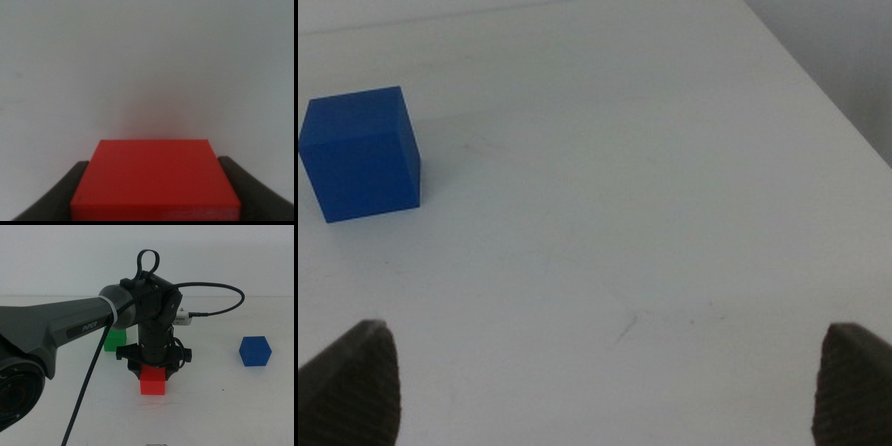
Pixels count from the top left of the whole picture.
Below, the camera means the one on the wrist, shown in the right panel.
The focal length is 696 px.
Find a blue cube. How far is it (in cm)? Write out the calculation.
Pixel: (357, 152)
Endpoints: (348, 92), (369, 216)
Size in the image = sqrt((369 - 348)^2 + (216 - 92)^2) = 126 px
Physical size: about 7.1 cm
Distance from the camera = focal length * physical size / size in the image = 696 * 7.1 / 126 = 39.2 cm
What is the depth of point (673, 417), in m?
0.266
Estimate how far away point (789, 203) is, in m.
0.364
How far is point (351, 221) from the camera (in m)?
0.387
